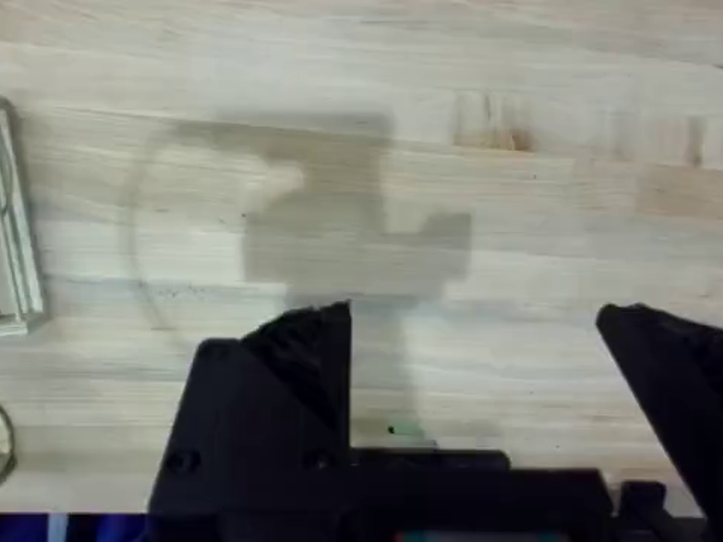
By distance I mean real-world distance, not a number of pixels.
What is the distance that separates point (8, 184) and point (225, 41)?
0.687 ft

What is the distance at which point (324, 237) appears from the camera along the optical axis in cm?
48.5

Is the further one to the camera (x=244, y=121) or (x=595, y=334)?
(x=595, y=334)

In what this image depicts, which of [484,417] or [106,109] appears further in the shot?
[484,417]

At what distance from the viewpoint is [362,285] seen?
0.497 meters

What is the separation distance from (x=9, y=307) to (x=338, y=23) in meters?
0.362

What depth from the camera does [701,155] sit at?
0.515m

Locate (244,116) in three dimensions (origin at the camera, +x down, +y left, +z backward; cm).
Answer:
(-12.9, 9.8, -45.9)

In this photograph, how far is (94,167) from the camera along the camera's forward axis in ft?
1.481

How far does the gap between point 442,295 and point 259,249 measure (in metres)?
0.171

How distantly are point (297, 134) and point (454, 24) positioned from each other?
16.2 centimetres

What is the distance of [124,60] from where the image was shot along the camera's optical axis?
44.0 cm

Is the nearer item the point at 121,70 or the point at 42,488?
the point at 121,70

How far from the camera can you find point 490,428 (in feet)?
1.766

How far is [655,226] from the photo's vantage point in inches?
20.56

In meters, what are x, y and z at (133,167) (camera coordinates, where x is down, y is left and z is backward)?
(-0.086, 0.190, -0.455)

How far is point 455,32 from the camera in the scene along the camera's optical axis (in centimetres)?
46.9

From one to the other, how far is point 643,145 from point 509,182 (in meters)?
0.129

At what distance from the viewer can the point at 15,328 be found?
426mm

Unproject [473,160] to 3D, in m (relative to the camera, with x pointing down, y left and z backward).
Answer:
(-0.098, -0.099, -0.490)

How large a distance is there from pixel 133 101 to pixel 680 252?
0.512 metres
